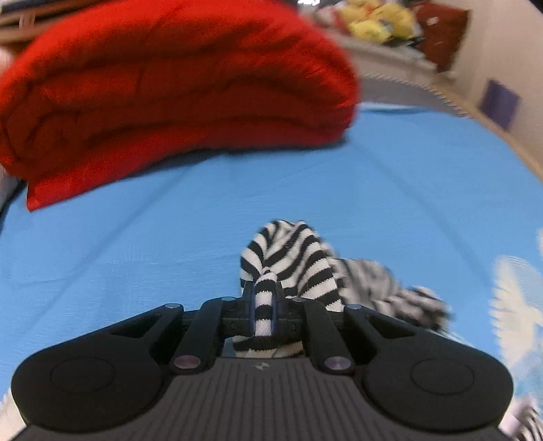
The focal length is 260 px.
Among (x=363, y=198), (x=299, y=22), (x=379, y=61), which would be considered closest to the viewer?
(x=299, y=22)

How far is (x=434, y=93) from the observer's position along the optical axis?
0.881m

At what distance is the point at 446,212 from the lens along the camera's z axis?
33.4 centimetres

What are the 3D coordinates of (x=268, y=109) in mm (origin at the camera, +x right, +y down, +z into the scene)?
(-4, -144, 312)

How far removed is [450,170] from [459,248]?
0.223 m

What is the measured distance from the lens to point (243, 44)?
221mm

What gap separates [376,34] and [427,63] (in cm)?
30.4

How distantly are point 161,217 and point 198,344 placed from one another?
0.240 metres

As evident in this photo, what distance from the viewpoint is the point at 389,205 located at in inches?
13.06

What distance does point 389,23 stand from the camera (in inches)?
29.10

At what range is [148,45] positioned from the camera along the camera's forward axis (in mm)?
180

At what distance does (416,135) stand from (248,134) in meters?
0.419

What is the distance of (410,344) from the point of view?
61 mm

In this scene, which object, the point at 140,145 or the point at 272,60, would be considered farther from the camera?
the point at 140,145

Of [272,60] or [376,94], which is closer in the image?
[272,60]

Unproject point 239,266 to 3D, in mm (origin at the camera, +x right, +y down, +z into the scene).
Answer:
(-31, 45, 245)

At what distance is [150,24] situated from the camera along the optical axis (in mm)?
165
